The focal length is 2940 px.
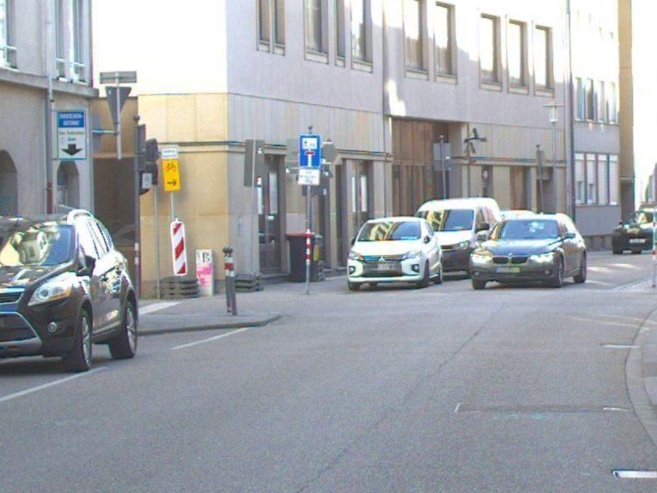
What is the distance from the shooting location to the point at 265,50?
5995 centimetres

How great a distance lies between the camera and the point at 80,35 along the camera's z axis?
4439 cm

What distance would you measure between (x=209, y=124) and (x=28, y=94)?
1790 cm

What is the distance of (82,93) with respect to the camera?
145 feet

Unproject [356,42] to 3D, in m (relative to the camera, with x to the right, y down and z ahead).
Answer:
(0.65, -4.69, 68.09)

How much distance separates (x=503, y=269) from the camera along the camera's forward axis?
57.7 m

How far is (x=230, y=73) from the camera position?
194 feet

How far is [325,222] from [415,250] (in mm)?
4689

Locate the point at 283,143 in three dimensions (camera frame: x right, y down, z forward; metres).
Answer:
(-0.90, -2.08, 59.60)

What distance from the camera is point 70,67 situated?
44.1m

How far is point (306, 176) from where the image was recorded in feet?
209

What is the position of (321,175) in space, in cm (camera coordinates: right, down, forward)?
(-14, -137, 5764)

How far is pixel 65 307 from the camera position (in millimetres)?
30339

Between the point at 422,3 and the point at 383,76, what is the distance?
4464mm

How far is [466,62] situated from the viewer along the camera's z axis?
79.4 metres
